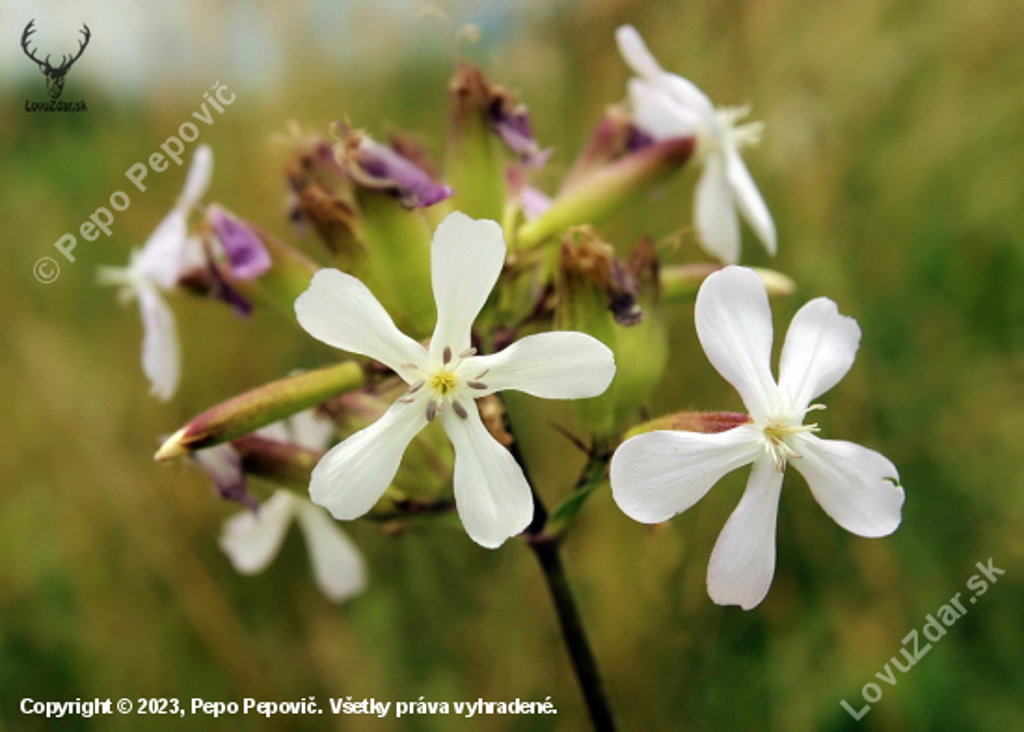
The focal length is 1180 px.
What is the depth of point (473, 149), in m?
0.11
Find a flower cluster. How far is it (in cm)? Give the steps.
Position in the image: (505, 328)
Opposite edges: (103, 278), (851, 356)
Apparent size = √((851 - 103)² + (356 - 278)²) = 752 px
True size ≈ 6.7 cm
Distance = focal length × true size / apparent size = 1180 × 6.7 / 752 = 10.5 cm
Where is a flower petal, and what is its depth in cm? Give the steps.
Position in the image: (738, 334)
Opposite edges: (721, 271), (760, 418)
Apparent size = √((760 - 721)² + (418 - 271)²) = 152 px
True size ≈ 1.2 cm
Distance = focal length × true size / apparent size = 1180 × 1.2 / 152 = 9.3 cm
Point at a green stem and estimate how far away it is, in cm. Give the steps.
Position in the image: (566, 604)
Opposite edges: (507, 425), (600, 731)
Apparent size = √((600 - 507)² + (731 - 425)²) = 320 px
True size ≈ 3.0 cm
Distance = focal length × true size / apparent size = 1180 × 3.0 / 320 = 11.1 cm
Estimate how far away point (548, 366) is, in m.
0.09
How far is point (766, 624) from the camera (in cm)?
15.1
